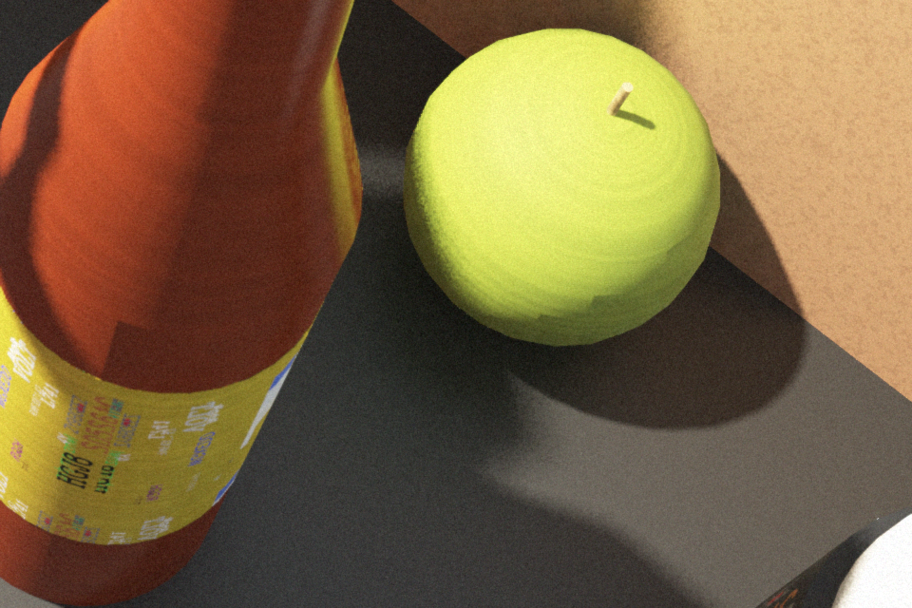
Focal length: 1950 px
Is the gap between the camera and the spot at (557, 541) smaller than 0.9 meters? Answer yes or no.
Yes.

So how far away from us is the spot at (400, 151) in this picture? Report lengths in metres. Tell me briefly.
Approximately 0.500 meters.

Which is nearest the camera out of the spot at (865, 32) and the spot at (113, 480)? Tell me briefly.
The spot at (113, 480) is closer.

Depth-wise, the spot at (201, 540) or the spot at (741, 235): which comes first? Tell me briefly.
The spot at (201, 540) sits closer.

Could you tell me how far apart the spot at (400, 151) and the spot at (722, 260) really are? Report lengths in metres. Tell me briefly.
Roughly 0.090 meters in a straight line.

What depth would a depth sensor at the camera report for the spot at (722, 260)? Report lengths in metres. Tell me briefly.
It's 0.514 meters away.

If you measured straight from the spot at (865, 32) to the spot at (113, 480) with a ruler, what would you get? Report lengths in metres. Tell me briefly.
It comes to 0.194 meters.

